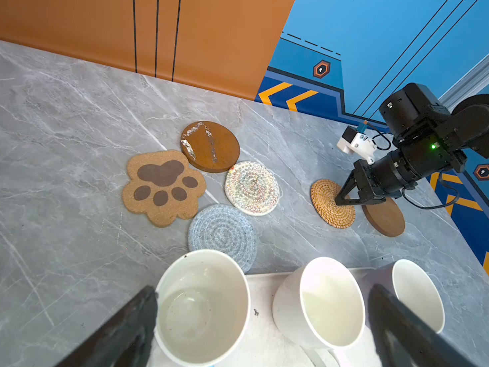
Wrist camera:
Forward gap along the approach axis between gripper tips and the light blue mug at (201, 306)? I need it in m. 0.112 metres.
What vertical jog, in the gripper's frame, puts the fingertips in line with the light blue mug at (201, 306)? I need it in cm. 17.1 centimetres down.
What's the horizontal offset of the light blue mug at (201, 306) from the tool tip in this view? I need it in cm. 7.3 centimetres to the left.
